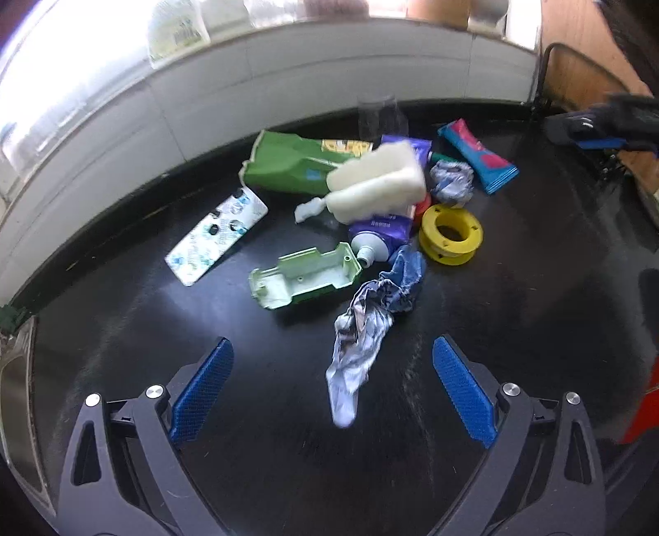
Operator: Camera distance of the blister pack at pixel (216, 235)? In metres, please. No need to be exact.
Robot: 0.22
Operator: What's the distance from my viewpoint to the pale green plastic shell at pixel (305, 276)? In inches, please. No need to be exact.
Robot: 7
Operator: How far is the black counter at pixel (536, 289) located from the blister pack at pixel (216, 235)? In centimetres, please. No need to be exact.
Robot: 31
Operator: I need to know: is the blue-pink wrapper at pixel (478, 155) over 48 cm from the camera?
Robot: Nope.
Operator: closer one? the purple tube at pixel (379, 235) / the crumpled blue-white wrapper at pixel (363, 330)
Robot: crumpled blue-white wrapper
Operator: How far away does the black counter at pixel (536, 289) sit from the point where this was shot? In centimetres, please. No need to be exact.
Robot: 18
